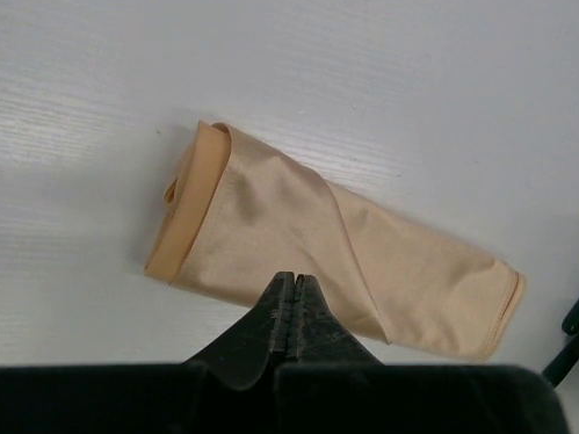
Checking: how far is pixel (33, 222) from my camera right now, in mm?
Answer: 232 mm.
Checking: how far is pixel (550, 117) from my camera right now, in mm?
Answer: 354 mm.
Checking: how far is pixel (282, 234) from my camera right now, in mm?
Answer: 258 mm.
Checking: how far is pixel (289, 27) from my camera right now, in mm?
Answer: 270 mm.
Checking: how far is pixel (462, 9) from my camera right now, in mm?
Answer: 313 mm.
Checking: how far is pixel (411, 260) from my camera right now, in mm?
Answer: 301 mm.
